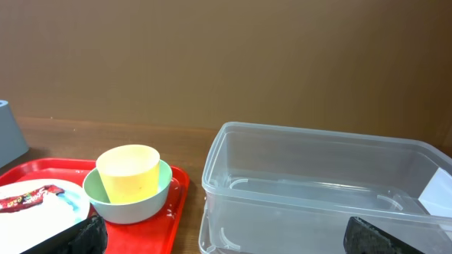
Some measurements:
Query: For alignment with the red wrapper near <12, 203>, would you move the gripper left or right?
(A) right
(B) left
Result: B
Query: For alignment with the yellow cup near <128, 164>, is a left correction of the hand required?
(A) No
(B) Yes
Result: B
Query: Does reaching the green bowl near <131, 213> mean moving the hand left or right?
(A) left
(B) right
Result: A
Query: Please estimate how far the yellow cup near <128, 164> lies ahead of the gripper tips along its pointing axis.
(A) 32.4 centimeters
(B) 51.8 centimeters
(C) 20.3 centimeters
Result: C
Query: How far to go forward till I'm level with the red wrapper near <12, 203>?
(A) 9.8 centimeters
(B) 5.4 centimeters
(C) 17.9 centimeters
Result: C
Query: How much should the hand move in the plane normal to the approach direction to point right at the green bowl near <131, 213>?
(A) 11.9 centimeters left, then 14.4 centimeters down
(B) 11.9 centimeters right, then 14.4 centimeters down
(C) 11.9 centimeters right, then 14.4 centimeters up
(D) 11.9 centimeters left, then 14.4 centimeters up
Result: A
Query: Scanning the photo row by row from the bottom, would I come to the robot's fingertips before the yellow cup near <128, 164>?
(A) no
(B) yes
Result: B
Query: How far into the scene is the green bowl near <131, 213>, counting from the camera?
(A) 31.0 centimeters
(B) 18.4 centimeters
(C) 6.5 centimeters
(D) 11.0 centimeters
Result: A
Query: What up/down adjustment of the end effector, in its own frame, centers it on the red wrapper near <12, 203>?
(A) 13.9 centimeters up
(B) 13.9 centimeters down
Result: B
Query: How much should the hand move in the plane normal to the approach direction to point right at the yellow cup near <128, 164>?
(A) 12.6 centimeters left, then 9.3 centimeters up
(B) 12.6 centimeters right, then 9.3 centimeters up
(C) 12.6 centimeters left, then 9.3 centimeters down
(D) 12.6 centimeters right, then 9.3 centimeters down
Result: C
